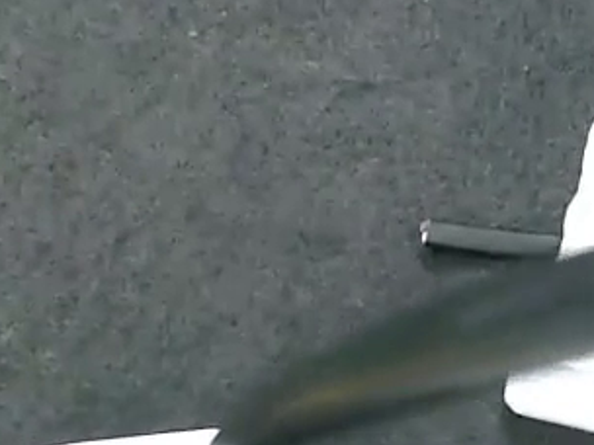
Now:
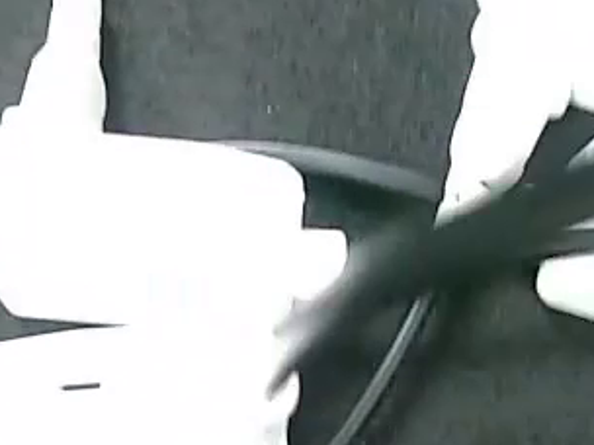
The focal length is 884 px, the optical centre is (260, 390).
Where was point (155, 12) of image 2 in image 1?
out of view
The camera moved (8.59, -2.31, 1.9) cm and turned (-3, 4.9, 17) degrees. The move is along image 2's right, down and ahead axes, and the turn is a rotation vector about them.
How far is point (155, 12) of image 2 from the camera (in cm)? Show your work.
Match in image 1: out of view, so can't triangulate
Depth by eye ~ 16.2 cm
